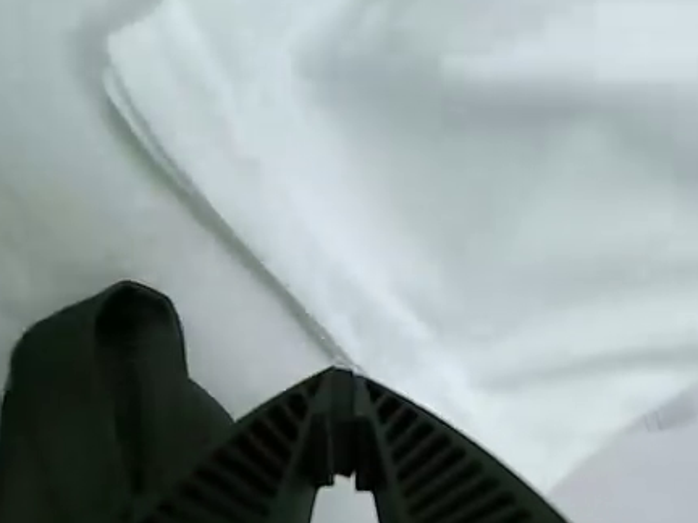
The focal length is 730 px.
Depth reading at the spot at pixel (491, 435) (inches)? Answer in a sentence.
Answer:
I'd estimate 7.9 inches.
Taking the spot at pixel (286, 488) as the reference, how far behind it is the spot at pixel (619, 512) in depth (inches)? Tell me briefly.
Answer:
4.3 inches behind.
Depth estimate for the spot at pixel (479, 439), please. I need it in inches. Answer in a sentence.
Answer:
The spot at pixel (479, 439) sits about 7.9 inches away.
Find the distance between the spot at pixel (479, 439) and the spot at pixel (453, 215). I need it in inches. Tell me briefly.
Answer:
About 2.6 inches, straight-line.
Based on this photo, what's the distance between the spot at pixel (491, 435) and the spot at pixel (650, 200) (inches)? Answer in a sentence.
Answer:
They're about 3.0 inches apart.
Say the depth of the spot at pixel (453, 215). I need it in inches. Answer in a sentence.
Answer:
The camera is 6.9 inches from the spot at pixel (453, 215).
How far is the spot at pixel (286, 488) from the spot at pixel (414, 25) (inches)? Tell me briefly.
Answer:
About 4.0 inches, straight-line.
distance camera the spot at pixel (650, 200)
I need it in inches. Tell me briefly.
Answer:
Roughly 6.9 inches.
